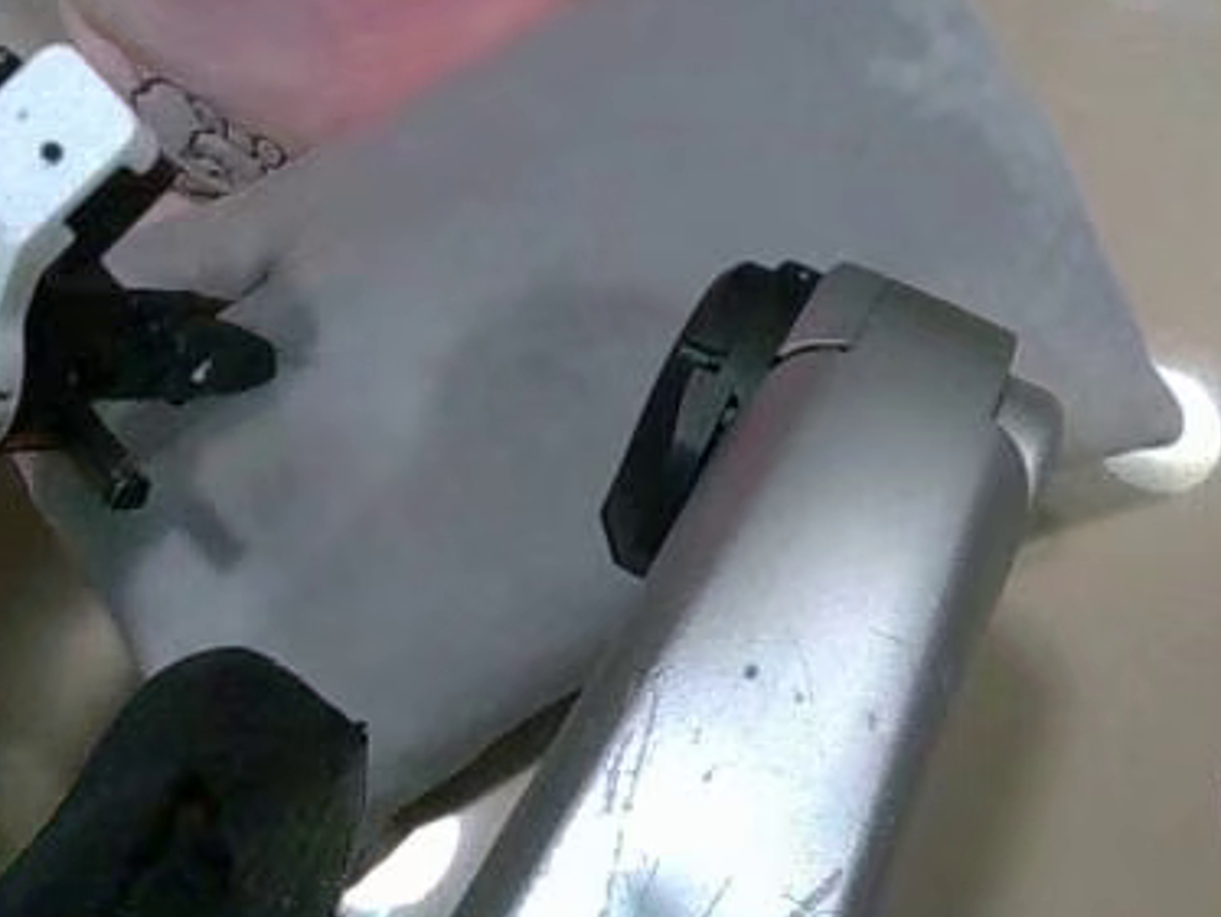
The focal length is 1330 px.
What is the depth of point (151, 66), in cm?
51.0
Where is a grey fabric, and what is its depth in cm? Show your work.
Position in the image: (781, 86)
Edge pixels: (94, 574), (1020, 98)
Span in pixels = √((1020 − 94)² + (574 − 98)²) = 1041 px
Real span ≈ 39.9 cm
Distance = focal length × real span ÷ span in pixels = 1330 × 39.9 ÷ 1041 = 51.0 cm
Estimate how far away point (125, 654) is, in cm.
50.6
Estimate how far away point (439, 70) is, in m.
0.535
